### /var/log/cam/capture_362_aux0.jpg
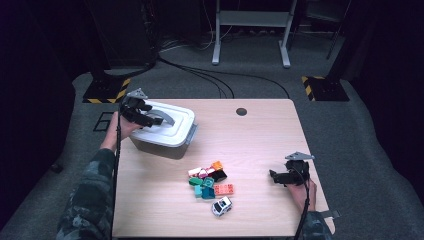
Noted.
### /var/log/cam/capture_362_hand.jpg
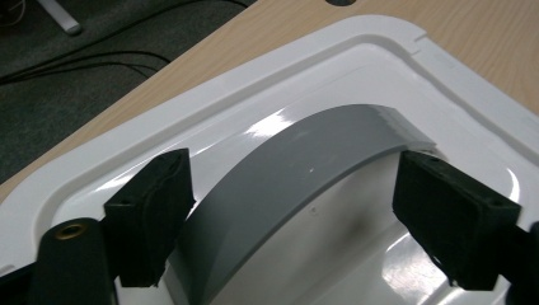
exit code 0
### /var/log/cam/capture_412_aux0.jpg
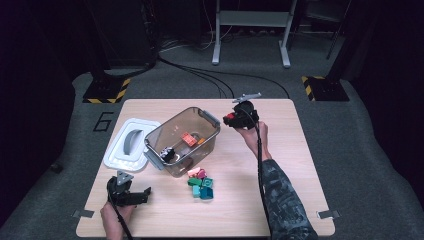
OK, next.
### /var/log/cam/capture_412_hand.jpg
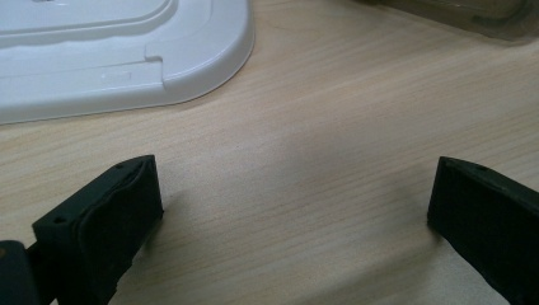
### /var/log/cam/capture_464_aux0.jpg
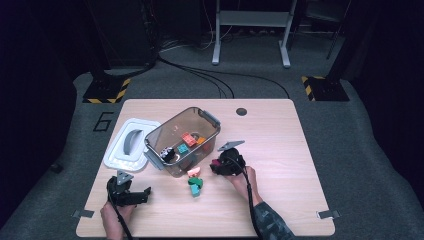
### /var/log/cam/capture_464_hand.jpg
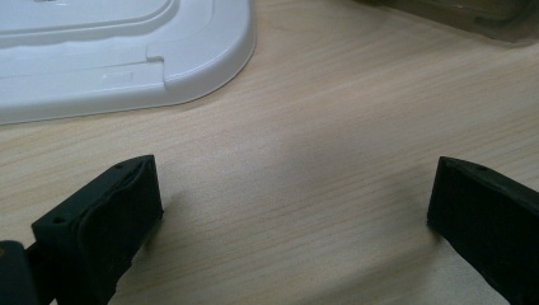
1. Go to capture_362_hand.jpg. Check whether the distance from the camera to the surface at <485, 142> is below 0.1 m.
Nope
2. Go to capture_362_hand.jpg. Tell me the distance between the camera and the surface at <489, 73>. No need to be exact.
I'd estimate 0.32 m.
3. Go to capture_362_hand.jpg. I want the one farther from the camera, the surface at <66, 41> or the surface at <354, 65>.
The surface at <66, 41> is more distant.
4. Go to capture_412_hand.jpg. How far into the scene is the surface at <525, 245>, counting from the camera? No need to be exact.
0.06 m from the camera.
